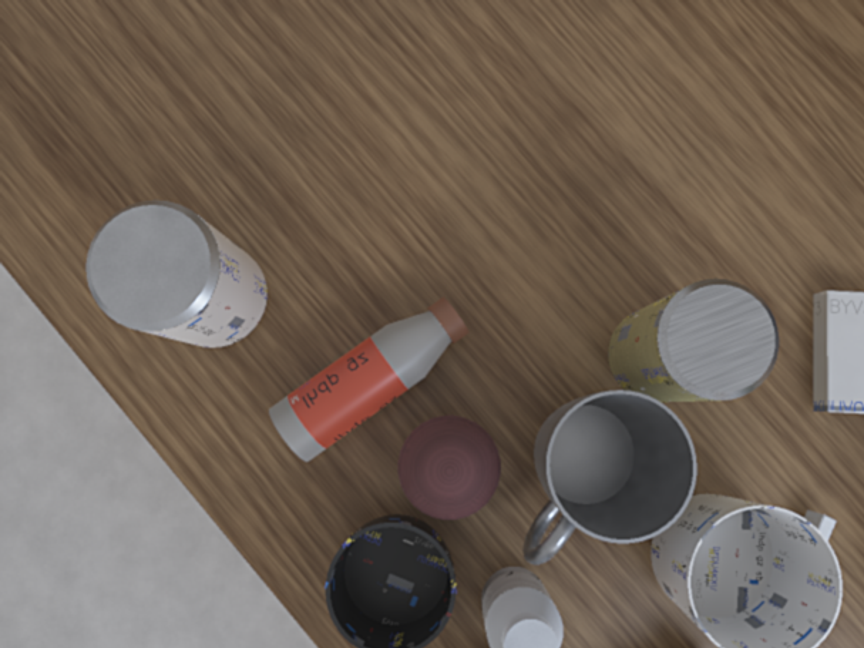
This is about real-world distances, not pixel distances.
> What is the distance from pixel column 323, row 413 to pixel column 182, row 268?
4.9 inches
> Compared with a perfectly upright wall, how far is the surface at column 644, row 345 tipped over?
0 deg
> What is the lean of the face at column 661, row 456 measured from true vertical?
3 deg
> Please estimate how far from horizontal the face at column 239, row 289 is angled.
90 deg
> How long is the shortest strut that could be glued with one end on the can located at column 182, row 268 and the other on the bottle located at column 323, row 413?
2.1 inches
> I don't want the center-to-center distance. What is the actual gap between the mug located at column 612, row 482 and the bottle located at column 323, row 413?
3.1 inches
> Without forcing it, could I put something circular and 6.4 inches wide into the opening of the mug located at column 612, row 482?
nope
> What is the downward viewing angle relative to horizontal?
83 deg
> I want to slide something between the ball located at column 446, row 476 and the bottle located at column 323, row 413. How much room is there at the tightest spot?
1.0 inches
